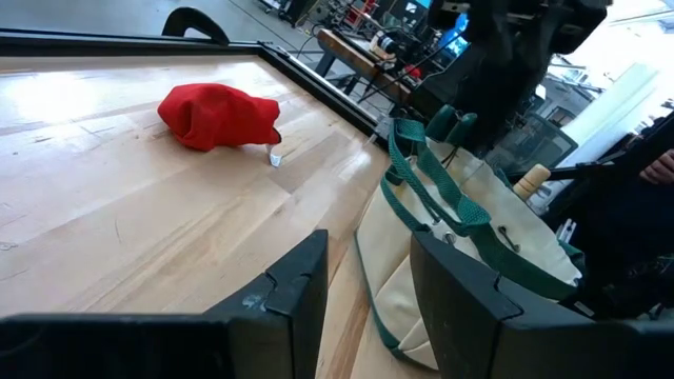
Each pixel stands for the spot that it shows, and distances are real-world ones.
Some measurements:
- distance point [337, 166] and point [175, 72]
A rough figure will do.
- 10 inches
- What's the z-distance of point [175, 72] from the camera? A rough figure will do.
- 18 inches
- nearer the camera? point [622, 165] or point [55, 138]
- point [55, 138]
